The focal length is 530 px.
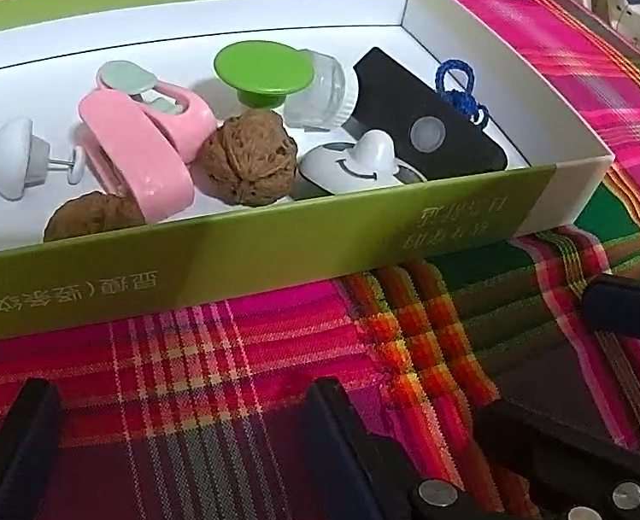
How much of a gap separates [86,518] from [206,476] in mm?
29

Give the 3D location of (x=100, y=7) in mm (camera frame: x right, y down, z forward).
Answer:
(-88, -110, 192)

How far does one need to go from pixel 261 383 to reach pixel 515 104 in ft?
0.526

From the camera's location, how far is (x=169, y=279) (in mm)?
122

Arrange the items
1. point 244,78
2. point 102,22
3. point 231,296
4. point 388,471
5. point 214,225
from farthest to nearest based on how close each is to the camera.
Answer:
point 102,22, point 244,78, point 231,296, point 214,225, point 388,471

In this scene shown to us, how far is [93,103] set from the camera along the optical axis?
0.483 feet

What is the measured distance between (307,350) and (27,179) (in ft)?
0.335

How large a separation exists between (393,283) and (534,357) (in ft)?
0.165

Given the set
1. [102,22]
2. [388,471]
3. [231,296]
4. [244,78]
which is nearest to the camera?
[388,471]

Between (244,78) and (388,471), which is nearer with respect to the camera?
(388,471)

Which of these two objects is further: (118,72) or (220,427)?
(118,72)

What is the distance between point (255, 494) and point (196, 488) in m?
0.013

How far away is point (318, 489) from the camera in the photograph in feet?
0.378

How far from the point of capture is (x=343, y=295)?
0.493ft

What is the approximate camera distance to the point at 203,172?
16.3 cm

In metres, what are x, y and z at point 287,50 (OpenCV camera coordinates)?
(-0.009, -0.072, 0.172)

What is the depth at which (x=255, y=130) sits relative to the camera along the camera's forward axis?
5.86 inches

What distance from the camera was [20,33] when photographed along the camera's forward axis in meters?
0.183

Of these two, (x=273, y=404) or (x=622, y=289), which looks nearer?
(x=273, y=404)

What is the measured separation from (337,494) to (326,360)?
46 mm

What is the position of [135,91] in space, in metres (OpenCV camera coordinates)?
(-0.058, -0.056, 0.157)

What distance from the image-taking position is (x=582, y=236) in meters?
0.187

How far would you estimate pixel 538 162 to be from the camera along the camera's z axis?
20.4cm
